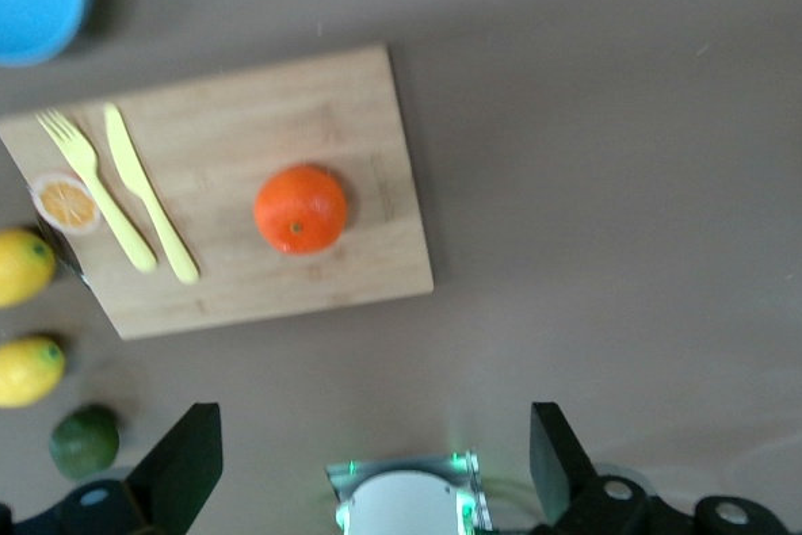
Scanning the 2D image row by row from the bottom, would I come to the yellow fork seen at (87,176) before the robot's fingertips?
no
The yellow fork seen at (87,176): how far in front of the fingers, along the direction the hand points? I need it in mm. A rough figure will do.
286
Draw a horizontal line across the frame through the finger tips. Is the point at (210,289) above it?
yes
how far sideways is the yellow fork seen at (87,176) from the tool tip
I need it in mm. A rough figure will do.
left by 265
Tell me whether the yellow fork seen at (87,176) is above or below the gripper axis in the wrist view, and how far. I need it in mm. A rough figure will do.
up by 71
